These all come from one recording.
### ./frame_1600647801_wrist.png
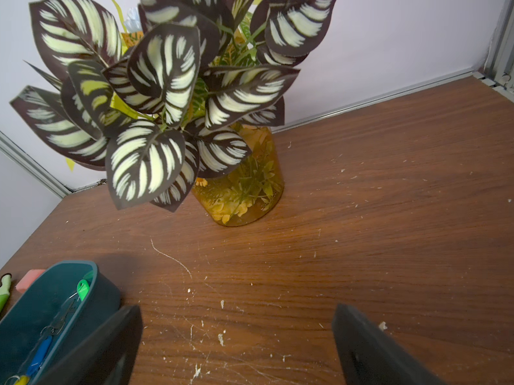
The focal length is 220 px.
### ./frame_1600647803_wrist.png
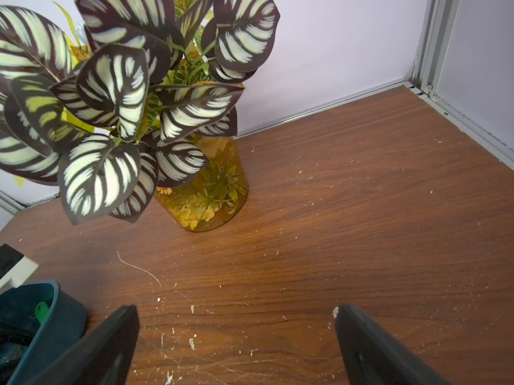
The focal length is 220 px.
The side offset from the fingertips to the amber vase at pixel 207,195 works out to 3.4 centimeters left.
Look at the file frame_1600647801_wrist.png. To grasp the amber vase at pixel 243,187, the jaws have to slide right.
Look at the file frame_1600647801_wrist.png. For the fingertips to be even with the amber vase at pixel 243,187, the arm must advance 21.9 centimeters.
